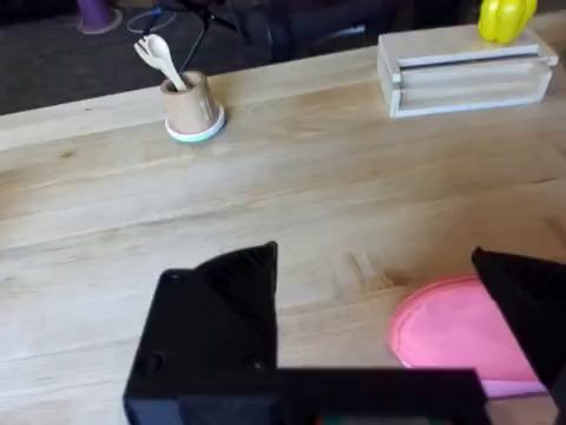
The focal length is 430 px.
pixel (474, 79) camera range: 21 in
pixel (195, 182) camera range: 20 in
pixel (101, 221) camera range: 19 in
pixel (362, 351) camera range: 14 in
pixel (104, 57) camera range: 95 in
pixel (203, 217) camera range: 18 in
